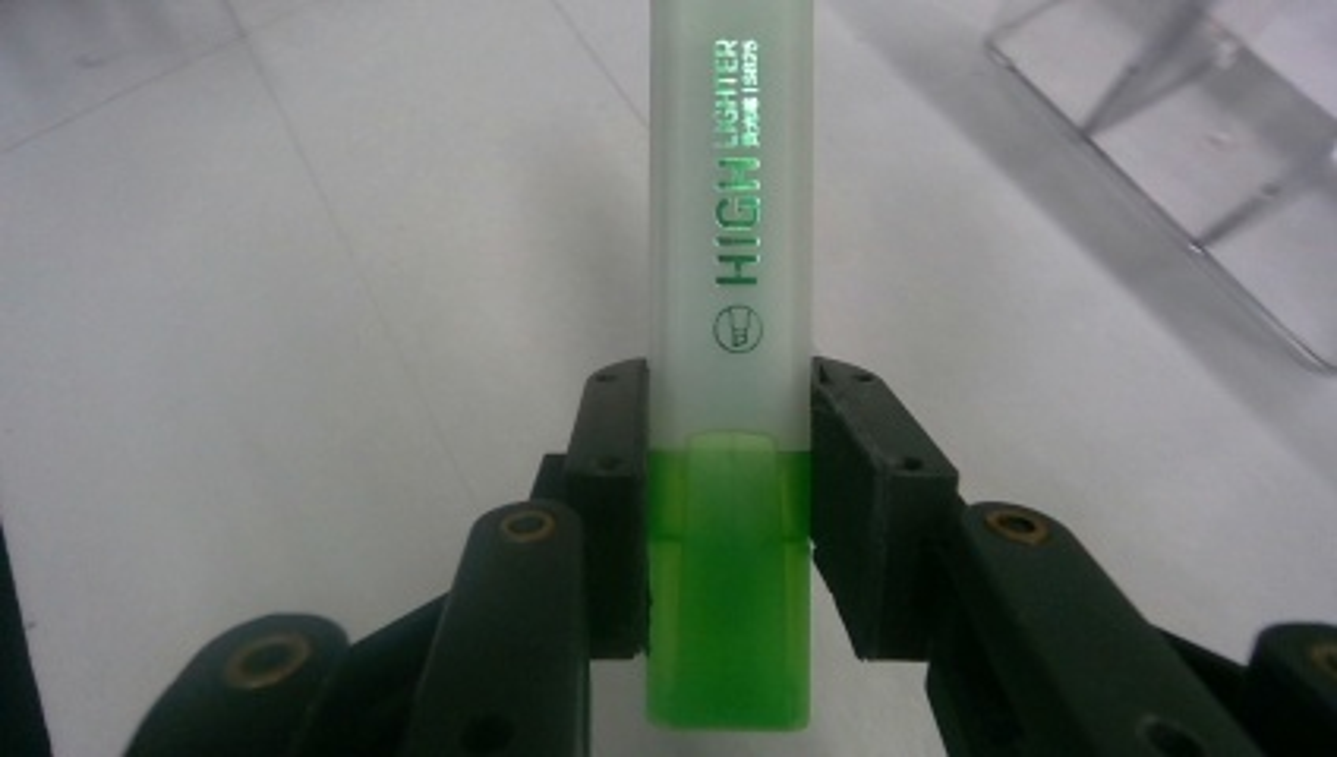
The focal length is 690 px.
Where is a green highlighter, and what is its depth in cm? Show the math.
Pixel: (729, 52)
Edges: (649, 363), (807, 364)
Size in pixels = √((807 − 649)² + (364 − 363)²) = 158 px
Physical size ≈ 2.0 cm
Depth = focal length × physical size / size in pixels = 690 × 2.0 / 158 = 8.7 cm
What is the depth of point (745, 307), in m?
0.086
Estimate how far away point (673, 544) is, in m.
0.083
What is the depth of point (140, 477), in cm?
17.6
